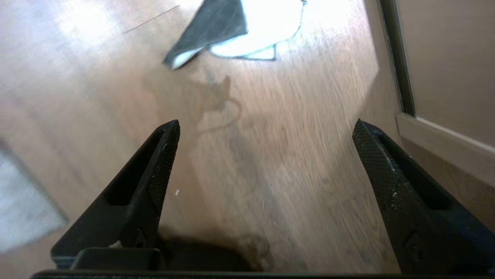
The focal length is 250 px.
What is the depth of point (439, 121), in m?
0.48
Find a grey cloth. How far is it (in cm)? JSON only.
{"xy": [217, 24], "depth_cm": 50.3}
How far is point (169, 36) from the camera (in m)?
0.52
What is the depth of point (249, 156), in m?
0.61
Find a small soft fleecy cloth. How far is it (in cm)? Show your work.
Position in the image: (270, 20)
Edges: (182, 35), (300, 23)
Apparent size = sqrt((300 - 182)^2 + (35 - 23)^2) = 119 px
True size ≈ 24.7 cm
Distance = focal length * true size / apparent size = 250 * 24.7 / 119 = 51.9 cm
